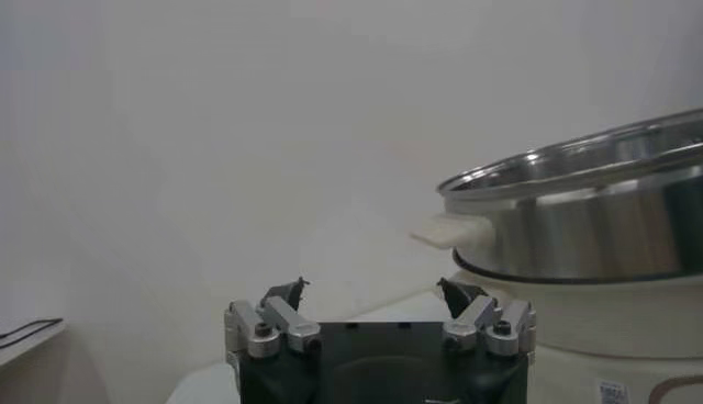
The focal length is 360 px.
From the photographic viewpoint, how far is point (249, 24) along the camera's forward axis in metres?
0.64

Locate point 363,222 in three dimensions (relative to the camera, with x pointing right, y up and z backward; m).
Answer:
(0.019, -0.035, -0.689)

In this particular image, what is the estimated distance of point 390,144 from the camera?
0.68 m

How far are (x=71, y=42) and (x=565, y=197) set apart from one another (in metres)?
0.78

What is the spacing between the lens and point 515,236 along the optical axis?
25.3 cm

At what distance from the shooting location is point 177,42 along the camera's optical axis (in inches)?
24.89

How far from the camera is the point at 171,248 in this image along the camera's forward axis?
0.66 metres

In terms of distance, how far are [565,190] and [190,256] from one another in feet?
2.07

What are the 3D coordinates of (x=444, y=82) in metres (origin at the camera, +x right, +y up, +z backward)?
(0.171, 0.226, -0.677)

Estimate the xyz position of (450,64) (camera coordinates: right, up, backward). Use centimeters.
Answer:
(18.3, 26.1, -67.5)

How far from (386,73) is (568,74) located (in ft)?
1.16

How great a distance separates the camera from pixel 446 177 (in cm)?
69.5

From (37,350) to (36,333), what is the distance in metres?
0.07

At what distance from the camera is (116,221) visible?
65.0cm

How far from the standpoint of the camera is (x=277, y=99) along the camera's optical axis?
65.6 centimetres

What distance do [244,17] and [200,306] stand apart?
1.758 feet

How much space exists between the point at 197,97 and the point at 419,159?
16.54 inches

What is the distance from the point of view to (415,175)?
68.9 cm
